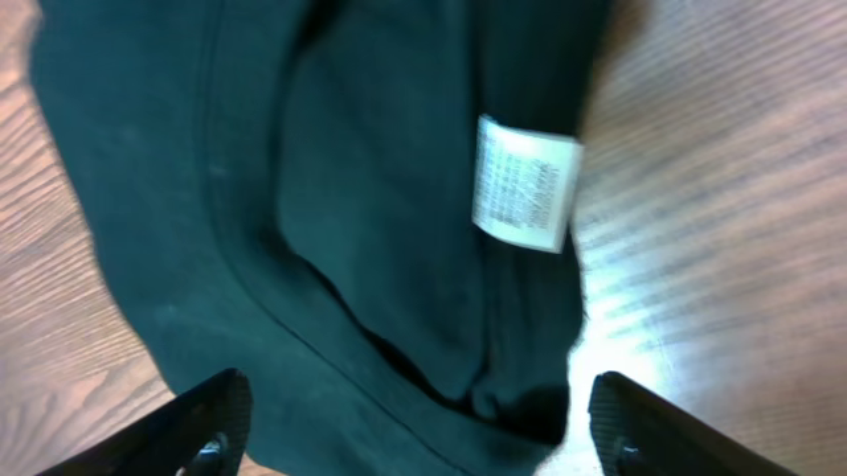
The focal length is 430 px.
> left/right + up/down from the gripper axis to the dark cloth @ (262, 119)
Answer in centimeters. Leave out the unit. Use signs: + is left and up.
[+6.3, +4.2]
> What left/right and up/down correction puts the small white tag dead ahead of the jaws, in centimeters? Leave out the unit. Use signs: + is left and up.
[-3.6, +3.4]
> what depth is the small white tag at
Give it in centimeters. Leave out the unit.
14.4
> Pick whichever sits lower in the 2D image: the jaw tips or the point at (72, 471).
the point at (72, 471)
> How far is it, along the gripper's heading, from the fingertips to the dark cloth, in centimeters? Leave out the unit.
10.3
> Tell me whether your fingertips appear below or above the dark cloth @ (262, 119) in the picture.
below
